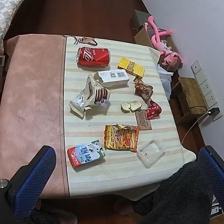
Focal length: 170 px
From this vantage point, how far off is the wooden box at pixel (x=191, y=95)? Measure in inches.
About 40.7in.
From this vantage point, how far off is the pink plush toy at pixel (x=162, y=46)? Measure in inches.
About 47.8in.
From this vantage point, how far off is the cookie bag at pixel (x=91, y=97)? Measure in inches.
About 18.8in.
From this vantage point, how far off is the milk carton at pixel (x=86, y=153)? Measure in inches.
About 16.0in.
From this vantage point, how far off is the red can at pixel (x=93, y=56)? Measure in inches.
About 21.8in.
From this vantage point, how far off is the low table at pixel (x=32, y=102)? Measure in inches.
About 17.7in.
